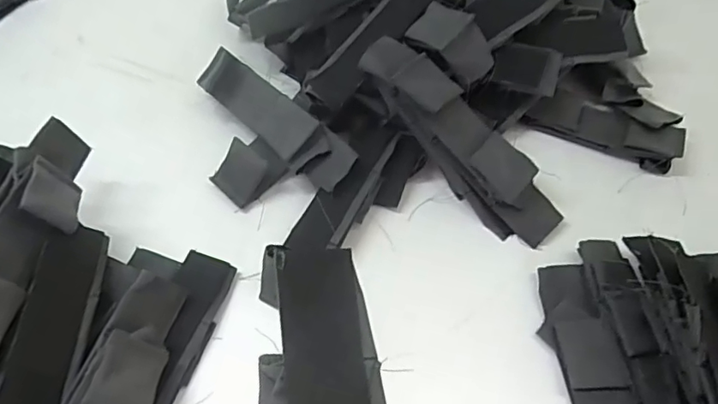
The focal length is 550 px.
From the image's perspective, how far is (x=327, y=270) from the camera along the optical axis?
0.26 m

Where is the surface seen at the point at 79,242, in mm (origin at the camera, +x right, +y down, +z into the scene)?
(-216, 31, 427)

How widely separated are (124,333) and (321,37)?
0.34 metres

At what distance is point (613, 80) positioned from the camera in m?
0.57

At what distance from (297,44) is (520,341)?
357 millimetres

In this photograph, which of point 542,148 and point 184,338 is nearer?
point 184,338

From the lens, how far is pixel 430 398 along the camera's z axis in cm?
42.4

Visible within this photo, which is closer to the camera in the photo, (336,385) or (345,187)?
(336,385)

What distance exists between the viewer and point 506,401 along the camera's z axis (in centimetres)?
42.4

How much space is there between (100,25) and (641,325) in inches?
25.17

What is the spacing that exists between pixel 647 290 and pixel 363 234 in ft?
0.77

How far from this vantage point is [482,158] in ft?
1.60

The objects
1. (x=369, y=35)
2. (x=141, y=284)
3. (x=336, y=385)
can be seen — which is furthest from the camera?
(x=369, y=35)

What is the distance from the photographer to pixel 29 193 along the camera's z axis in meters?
0.41

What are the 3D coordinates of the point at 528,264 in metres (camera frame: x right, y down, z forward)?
(0.149, 0.055, 0.486)

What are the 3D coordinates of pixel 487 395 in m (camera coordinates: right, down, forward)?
(0.100, 0.149, 0.427)

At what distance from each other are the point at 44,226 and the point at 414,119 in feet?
1.03

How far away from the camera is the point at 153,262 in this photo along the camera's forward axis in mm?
476

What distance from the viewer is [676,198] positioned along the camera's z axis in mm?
527

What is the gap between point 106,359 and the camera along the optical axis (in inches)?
14.63

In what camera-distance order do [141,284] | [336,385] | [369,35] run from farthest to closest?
[369,35]
[141,284]
[336,385]

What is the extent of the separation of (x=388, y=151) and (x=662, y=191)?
26.5 cm

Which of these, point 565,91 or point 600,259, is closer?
point 600,259
